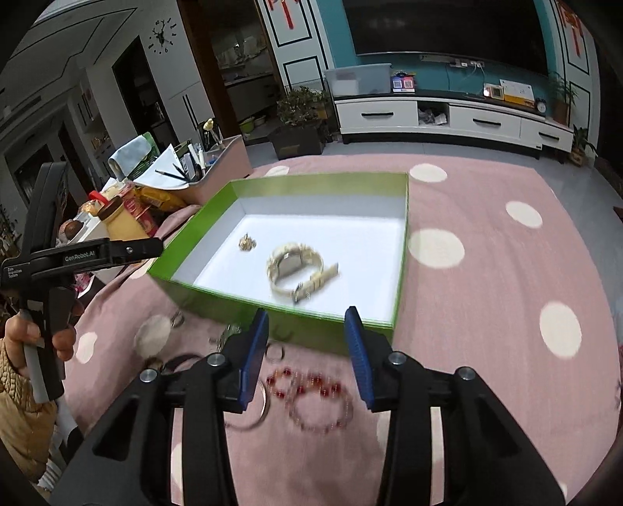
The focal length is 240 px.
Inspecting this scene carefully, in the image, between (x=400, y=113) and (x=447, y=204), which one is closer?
(x=447, y=204)

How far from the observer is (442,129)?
4.475ft

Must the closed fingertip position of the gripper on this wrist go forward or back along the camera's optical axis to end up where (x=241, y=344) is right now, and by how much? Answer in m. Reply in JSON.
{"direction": "back", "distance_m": 0.040}

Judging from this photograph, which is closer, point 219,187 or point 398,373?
point 398,373

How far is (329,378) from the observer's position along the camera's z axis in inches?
7.38

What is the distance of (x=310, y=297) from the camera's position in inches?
10.00

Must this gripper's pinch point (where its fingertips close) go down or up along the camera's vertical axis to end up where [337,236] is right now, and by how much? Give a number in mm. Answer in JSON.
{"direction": "up", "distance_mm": 58}

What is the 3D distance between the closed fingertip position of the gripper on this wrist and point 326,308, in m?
0.114

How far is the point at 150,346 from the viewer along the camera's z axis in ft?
0.821

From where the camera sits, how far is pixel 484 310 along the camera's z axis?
0.618 ft

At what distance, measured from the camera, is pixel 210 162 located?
526 mm

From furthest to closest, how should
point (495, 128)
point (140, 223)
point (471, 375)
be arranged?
point (495, 128), point (140, 223), point (471, 375)

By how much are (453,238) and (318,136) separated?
62.69 inches

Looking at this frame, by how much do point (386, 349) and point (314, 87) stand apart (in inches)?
86.67

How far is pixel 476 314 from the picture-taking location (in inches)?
7.42

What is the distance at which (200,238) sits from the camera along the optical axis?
32.5 centimetres

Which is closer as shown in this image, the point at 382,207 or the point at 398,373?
the point at 398,373

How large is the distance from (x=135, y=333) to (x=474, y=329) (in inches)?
16.78

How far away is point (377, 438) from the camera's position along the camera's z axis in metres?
0.139

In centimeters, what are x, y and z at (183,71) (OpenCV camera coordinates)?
(-141.1, -204.6, 183.8)

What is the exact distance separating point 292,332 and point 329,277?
0.089 meters

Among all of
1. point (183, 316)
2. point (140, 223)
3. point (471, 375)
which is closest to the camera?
point (471, 375)

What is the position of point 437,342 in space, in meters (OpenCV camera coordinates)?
(0.117, 0.081, 0.185)

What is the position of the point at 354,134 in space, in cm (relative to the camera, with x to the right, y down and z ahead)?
(35.8, -91.5, 167.8)

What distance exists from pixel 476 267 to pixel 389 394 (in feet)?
0.770

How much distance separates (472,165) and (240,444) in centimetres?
56.7

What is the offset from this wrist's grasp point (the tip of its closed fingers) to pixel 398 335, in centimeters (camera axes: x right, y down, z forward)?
(8.2, 4.0, 7.2)
